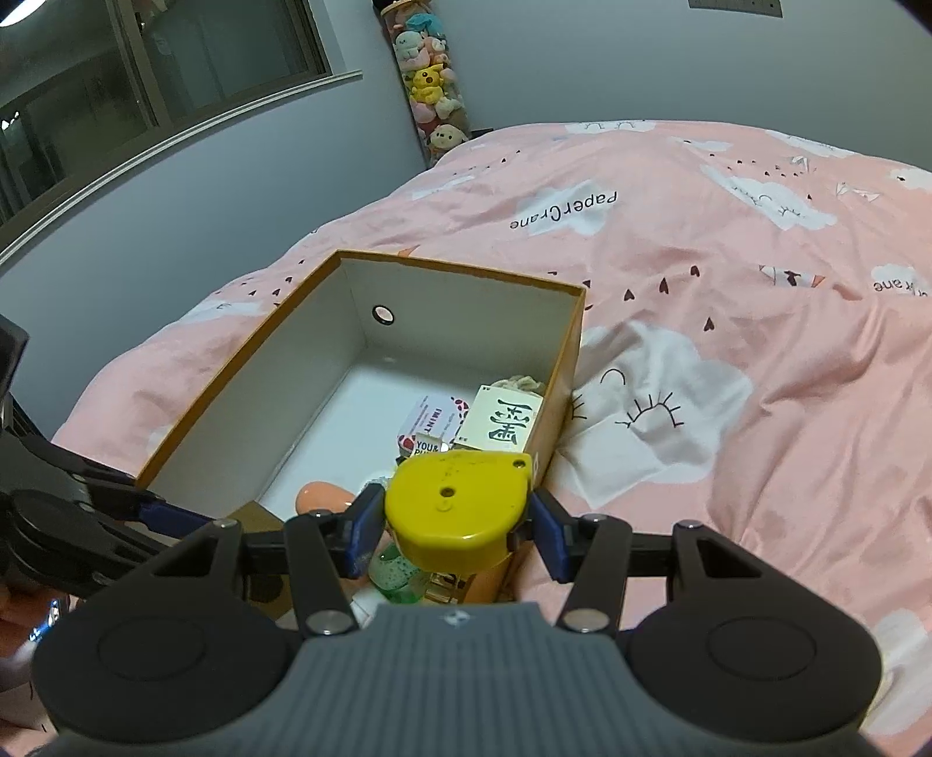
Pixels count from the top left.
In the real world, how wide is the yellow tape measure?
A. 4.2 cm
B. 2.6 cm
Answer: A.
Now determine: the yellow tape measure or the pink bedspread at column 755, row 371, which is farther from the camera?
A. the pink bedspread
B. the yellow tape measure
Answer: A.
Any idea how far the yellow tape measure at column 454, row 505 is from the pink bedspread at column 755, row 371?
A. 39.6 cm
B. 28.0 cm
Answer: B.
